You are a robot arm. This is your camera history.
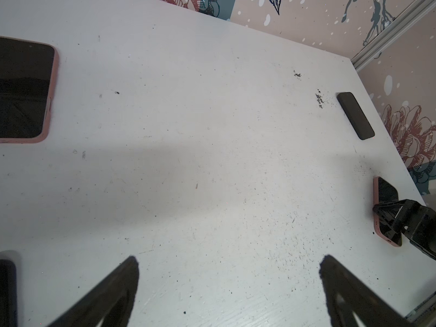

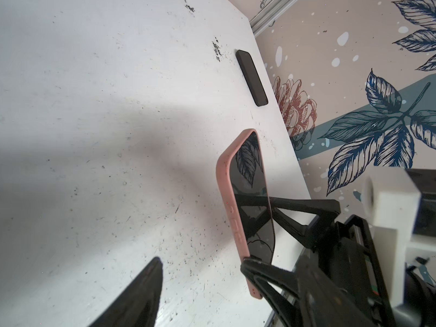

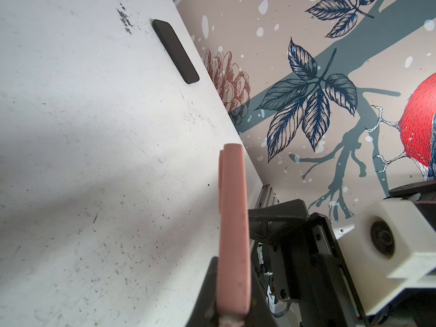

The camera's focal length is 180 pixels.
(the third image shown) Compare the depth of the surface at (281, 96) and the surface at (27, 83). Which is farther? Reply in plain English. From the camera's viewpoint, the farther of the surface at (281, 96) and the surface at (27, 83) is the surface at (281, 96).
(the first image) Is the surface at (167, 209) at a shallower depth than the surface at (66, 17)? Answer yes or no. yes
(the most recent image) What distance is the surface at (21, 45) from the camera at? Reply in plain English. The range from the camera to the surface at (21, 45) is 0.207 m.
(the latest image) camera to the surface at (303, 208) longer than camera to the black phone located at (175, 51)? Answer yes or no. no
